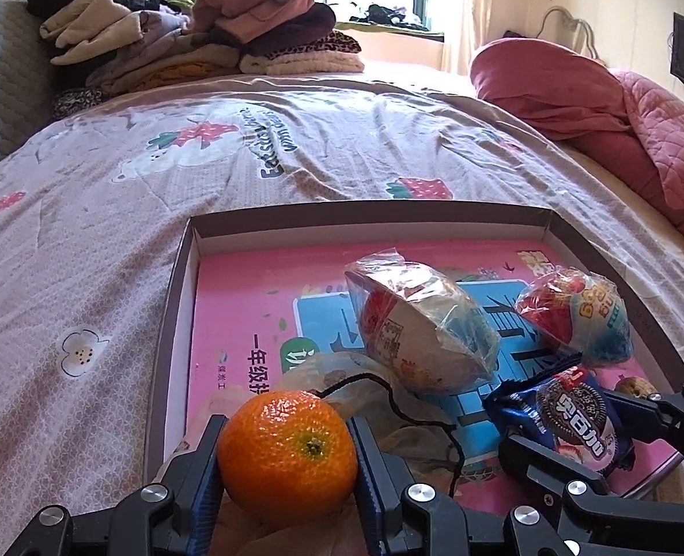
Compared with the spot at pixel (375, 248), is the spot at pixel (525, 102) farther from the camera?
yes
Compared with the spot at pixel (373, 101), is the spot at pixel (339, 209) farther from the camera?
no
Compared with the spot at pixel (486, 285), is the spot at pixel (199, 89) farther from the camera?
yes
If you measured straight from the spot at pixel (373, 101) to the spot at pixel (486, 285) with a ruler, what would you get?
approximately 469 mm
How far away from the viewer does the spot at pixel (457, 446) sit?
approximately 123 mm
